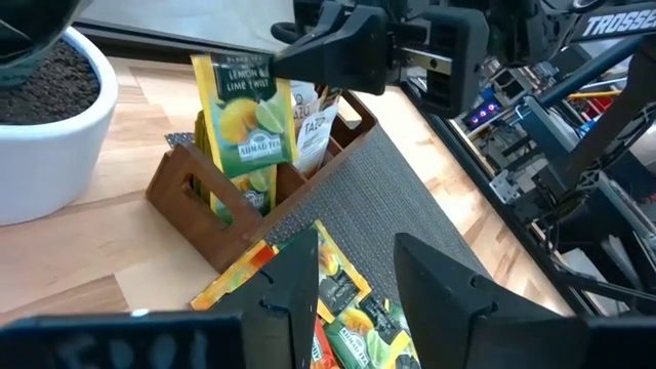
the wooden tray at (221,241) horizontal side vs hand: Left.
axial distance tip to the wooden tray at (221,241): 95 mm.
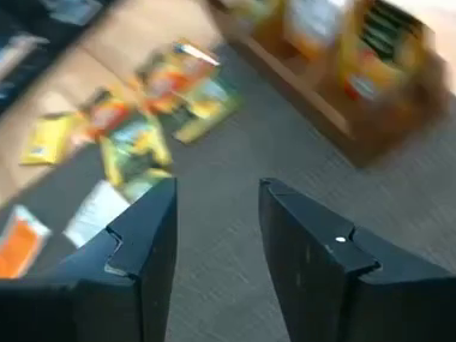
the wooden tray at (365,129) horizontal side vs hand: Right.
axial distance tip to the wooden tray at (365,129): 148 mm.
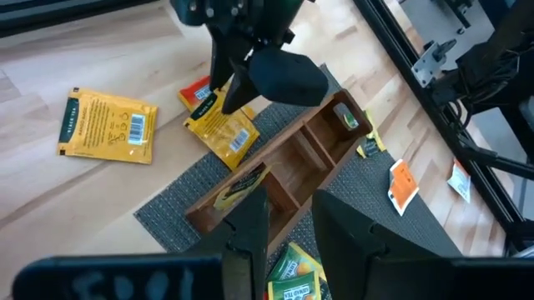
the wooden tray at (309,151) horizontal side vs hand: Right.
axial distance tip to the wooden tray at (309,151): 239 mm.
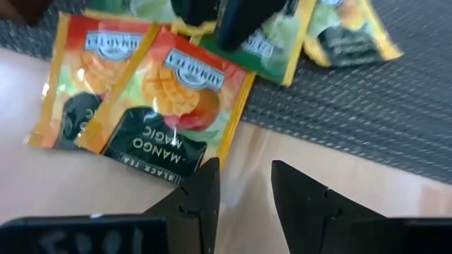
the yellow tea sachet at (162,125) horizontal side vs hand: Left.
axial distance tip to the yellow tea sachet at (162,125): 8 mm.
